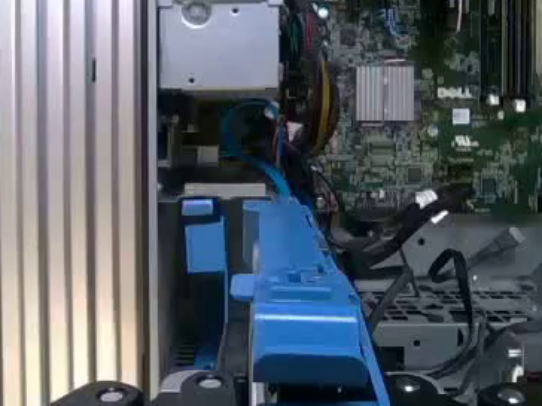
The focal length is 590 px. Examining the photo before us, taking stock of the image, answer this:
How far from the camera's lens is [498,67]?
42.3 centimetres

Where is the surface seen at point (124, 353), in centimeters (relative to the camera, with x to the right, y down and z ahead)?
(-12.0, 12.2, 48.3)

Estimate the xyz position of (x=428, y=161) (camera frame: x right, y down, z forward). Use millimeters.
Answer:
(120, -32, 455)

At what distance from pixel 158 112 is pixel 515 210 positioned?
11.67 inches

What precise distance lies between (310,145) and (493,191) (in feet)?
0.542

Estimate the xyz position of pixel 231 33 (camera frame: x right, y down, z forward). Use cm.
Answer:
(-2.1, -8.8, 29.9)

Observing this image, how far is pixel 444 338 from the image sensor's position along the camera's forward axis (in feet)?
1.271

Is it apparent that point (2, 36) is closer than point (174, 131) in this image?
No

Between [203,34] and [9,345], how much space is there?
0.327 meters

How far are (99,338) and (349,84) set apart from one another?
286 mm

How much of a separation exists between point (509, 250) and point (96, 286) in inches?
13.02

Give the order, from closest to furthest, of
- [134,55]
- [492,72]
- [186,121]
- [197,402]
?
1. [197,402]
2. [186,121]
3. [492,72]
4. [134,55]

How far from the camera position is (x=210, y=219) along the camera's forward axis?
31.9cm

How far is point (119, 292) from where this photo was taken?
47.9cm

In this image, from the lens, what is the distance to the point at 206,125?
0.386 m

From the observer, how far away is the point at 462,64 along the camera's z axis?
447 mm

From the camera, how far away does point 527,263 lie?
475mm

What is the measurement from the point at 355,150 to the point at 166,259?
17.9cm

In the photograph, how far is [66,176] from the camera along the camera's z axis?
467mm

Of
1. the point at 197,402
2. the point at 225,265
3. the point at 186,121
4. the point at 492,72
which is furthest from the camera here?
the point at 492,72

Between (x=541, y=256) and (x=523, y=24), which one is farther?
(x=541, y=256)

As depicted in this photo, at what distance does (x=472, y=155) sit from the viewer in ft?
1.495

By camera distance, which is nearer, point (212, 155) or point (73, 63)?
point (212, 155)
